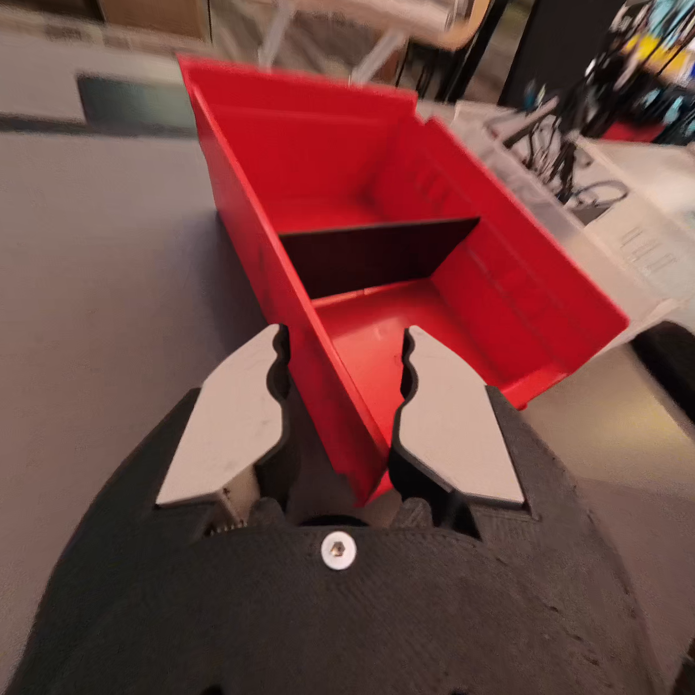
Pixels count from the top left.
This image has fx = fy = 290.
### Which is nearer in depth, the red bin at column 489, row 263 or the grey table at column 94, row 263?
The grey table.

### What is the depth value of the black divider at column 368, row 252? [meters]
~0.225 meters.

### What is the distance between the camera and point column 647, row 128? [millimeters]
~3409 millimeters.

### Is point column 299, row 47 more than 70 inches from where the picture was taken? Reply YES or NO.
YES.

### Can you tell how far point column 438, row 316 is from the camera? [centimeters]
~28.9 centimeters.

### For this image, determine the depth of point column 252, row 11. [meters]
~2.542 meters.

